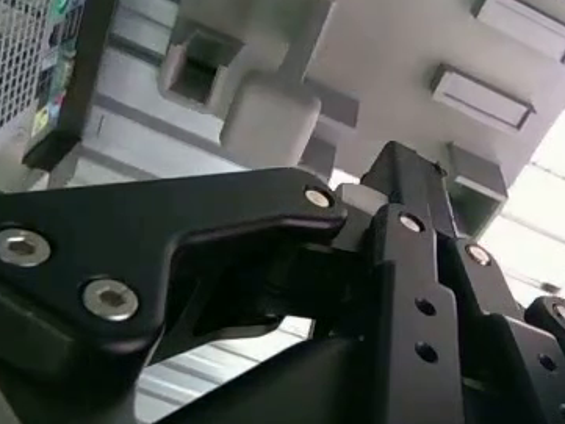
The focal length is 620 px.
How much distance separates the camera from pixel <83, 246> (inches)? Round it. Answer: Close to 3 inches.
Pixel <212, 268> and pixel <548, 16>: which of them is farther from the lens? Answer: The farther one is pixel <548, 16>.
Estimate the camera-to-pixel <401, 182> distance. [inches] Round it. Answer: 6 inches from the camera.
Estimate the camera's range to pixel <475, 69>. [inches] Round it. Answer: Looks like 13 inches.
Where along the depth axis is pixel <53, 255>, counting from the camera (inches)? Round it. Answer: 3 inches or so.
